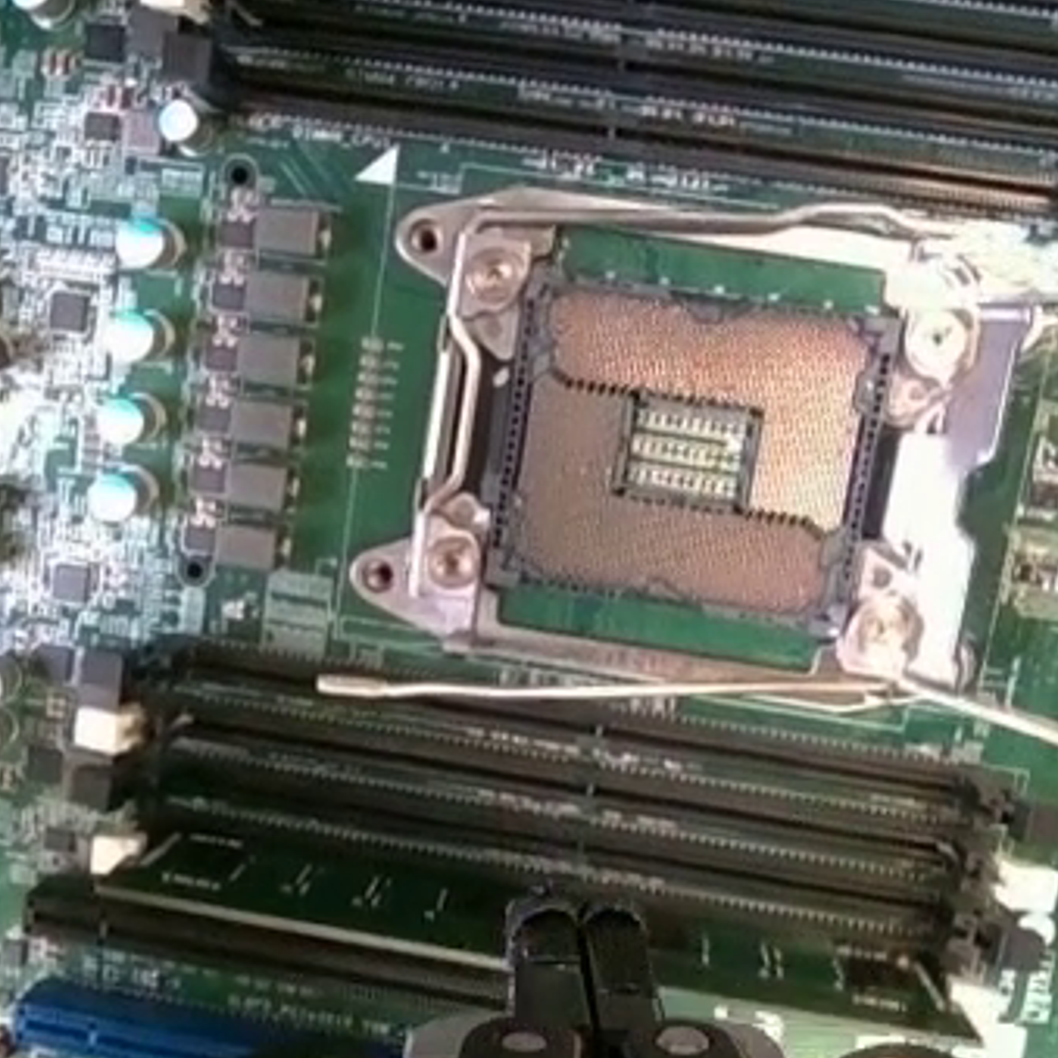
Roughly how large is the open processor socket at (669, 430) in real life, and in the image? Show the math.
Physical size ≈ 8.4 cm
Endpoints: (436, 400), (974, 470)
Apparent size = √((974 - 436)² + (470 - 400)²) = 543 px
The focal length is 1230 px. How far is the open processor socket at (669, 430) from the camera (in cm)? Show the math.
Distance = focal length × physical size / apparent size = 1230 × 8.4 / 543 = 19.0 cm
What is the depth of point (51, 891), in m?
0.214
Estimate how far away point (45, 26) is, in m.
0.202
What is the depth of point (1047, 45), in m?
0.183
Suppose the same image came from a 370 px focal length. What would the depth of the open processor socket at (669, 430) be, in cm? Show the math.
Distance = focal length × physical size / apparent size = 370 × 8.4 / 543 = 5.7 cm
